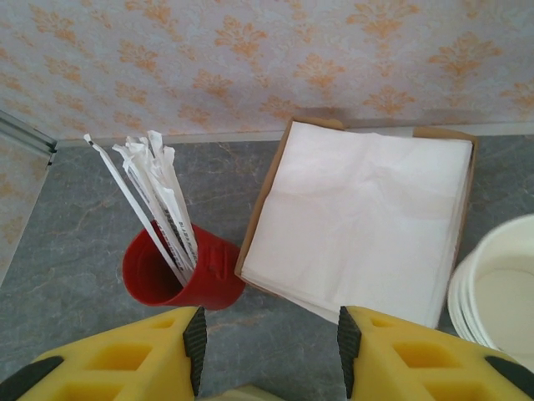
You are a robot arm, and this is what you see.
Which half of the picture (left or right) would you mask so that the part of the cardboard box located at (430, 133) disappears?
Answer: right
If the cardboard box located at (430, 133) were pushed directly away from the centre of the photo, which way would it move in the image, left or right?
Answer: right
